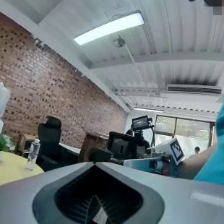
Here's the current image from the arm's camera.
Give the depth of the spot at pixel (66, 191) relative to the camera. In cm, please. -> 6.4
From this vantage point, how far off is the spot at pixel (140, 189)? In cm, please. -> 6.4
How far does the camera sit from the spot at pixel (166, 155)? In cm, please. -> 28.5
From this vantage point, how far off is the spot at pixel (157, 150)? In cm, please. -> 30.7
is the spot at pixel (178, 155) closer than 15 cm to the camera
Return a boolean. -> false
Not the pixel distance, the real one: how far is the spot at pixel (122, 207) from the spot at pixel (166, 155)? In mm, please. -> 263
